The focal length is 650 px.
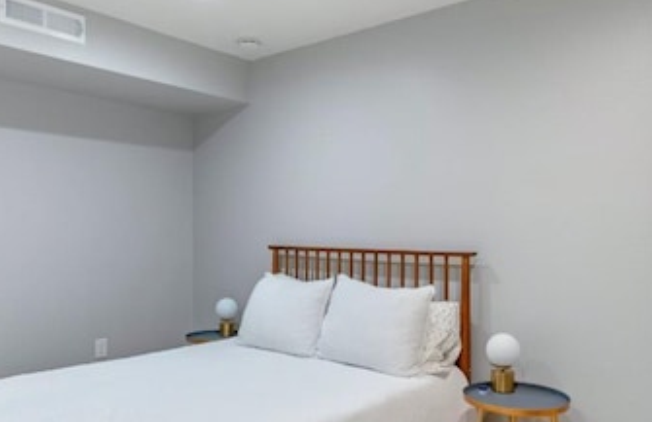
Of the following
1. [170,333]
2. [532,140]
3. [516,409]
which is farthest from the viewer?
[170,333]

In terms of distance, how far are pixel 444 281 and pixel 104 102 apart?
2558mm

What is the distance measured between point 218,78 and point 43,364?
6.88 feet

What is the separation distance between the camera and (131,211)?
457cm

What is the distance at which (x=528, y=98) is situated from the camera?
10.4 ft

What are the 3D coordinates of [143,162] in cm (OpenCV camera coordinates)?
(-128, -34, 465)

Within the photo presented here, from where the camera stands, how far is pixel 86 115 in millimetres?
4306

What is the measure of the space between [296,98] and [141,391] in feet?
7.24

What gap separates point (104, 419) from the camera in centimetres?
236

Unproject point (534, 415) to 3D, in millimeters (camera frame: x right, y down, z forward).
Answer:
(858, 843, 2634)

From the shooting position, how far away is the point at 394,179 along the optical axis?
12.1ft

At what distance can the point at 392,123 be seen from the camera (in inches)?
146

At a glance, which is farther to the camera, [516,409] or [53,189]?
[53,189]

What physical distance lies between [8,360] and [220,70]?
2.20m

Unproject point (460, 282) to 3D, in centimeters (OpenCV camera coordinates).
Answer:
(70, 38, 337)

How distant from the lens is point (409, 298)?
10.4ft

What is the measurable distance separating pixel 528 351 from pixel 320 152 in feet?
5.71

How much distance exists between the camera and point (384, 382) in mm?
2896

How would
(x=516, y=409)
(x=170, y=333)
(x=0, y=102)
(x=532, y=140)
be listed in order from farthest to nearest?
(x=170, y=333) → (x=0, y=102) → (x=532, y=140) → (x=516, y=409)

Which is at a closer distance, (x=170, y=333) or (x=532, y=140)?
(x=532, y=140)

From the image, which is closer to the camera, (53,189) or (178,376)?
(178,376)

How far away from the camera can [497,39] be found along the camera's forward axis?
3.30m

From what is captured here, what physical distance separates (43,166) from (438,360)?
2.67 meters
